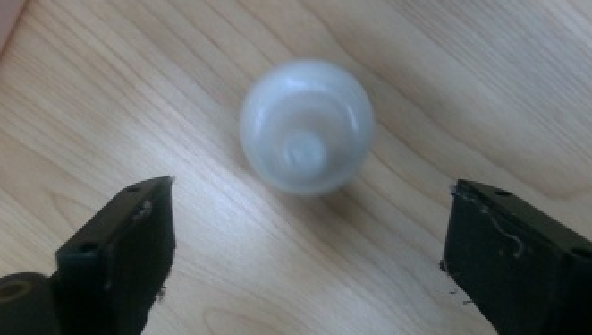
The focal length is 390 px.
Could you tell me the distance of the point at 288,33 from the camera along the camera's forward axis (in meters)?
0.131

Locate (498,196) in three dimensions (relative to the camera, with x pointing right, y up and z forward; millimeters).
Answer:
(46, -7, 92)

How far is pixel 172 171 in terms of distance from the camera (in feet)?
0.464

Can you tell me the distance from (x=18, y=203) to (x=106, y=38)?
7.5 centimetres

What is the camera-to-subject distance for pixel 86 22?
0.432 ft

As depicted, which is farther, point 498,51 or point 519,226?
point 498,51

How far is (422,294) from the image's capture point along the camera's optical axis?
0.147m

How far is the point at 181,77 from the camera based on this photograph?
0.135 m

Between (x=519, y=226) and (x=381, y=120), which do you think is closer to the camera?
(x=519, y=226)

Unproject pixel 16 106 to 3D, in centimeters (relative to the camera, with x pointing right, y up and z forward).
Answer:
(-10.4, 2.3, 13.9)

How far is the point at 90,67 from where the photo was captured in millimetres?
135

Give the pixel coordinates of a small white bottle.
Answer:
(306, 137)

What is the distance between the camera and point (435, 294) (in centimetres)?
14.6

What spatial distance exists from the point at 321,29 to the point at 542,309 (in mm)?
99

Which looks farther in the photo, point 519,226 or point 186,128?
point 186,128

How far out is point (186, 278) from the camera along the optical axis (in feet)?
0.490

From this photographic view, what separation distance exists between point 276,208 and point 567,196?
10.0 centimetres
